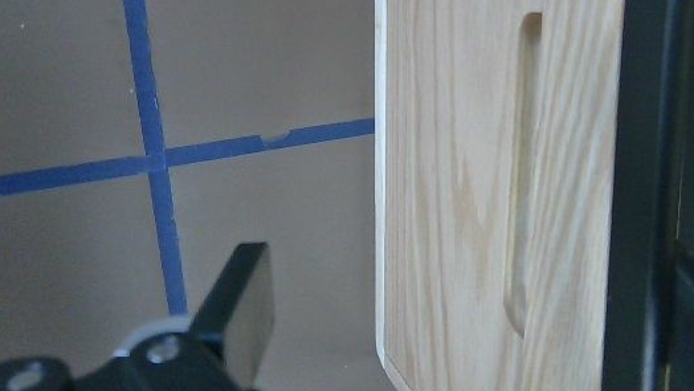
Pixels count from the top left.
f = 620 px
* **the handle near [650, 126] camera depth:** 12.7 cm
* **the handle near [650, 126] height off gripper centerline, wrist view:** up by 4.1 cm
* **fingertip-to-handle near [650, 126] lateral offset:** right by 3.8 cm
